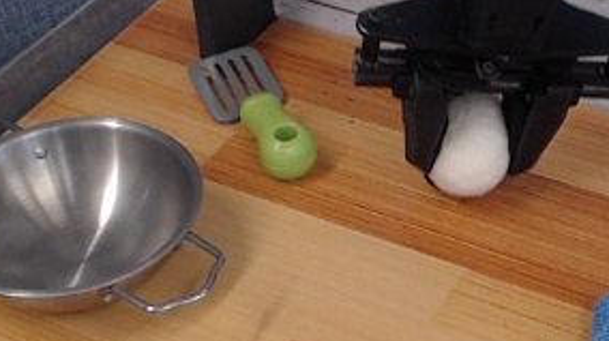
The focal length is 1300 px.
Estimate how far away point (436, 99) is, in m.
0.46
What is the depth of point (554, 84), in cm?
46.8
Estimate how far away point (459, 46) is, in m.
0.45
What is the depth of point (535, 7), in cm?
43.6
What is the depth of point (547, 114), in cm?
47.8
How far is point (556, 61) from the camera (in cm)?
46.9
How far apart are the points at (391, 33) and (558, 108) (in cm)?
7.0
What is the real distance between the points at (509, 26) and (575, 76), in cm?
4.1
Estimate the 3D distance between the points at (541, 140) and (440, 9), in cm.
6.5
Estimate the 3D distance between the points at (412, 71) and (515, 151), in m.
0.06
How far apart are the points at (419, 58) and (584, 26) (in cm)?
6.1
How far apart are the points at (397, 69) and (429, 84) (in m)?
0.01
